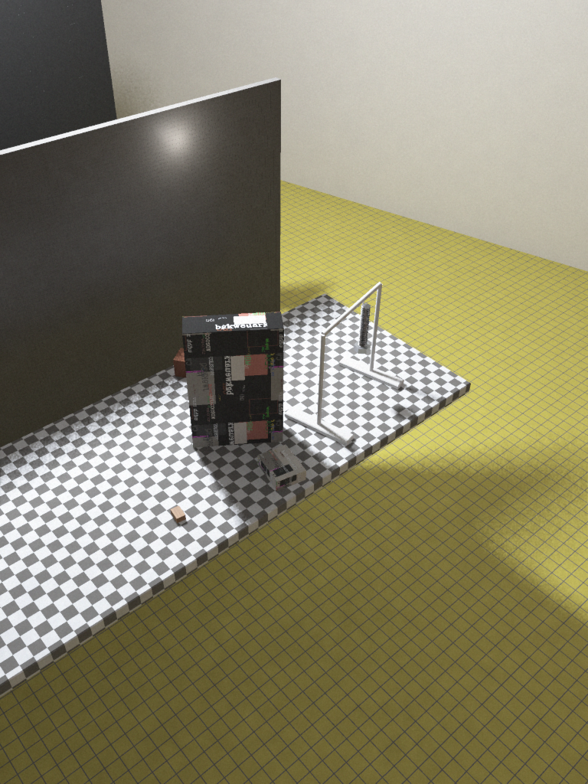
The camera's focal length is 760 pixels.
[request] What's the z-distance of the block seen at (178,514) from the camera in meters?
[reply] 1.44 m.
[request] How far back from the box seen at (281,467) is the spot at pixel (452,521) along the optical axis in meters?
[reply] 1.03 m.
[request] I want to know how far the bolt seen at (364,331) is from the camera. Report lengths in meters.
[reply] 1.63 m.
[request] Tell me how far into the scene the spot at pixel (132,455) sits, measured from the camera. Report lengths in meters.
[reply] 1.58 m.
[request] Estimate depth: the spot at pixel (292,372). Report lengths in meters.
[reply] 1.80 m.
